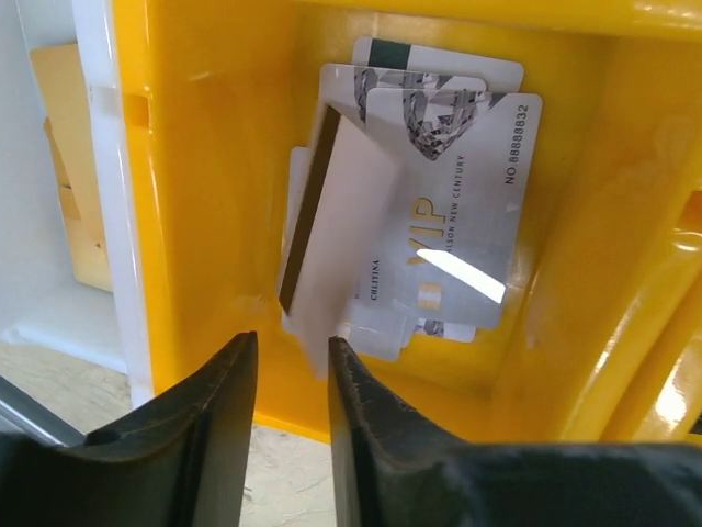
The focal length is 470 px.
In the comparison between the surface at [429, 404] and the surface at [551, 458], the closer to the camera is the surface at [551, 458].
The straight-line distance between the surface at [331, 83] and the surface at [68, 302] is 168mm.
The z-distance from the camera to the surface at [94, 206] is 209mm.
